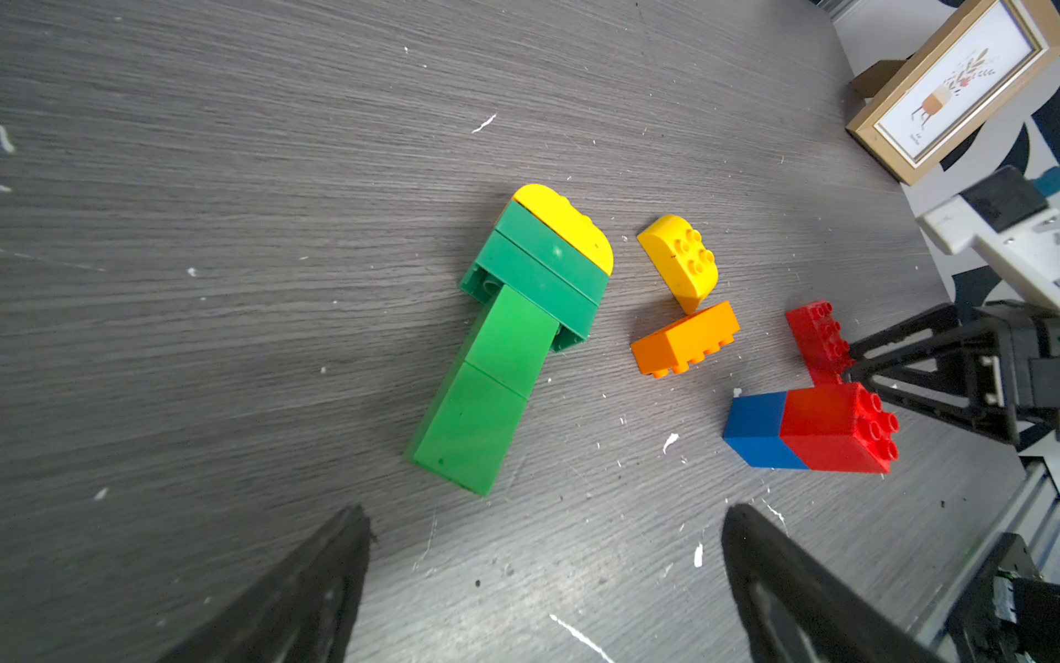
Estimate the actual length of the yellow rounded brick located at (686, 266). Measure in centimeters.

5.7 cm end to end.

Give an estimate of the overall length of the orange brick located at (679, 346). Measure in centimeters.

6.7 cm end to end.

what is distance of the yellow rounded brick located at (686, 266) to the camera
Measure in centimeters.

That's 24.4 cm.

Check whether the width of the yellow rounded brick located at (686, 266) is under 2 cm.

nope

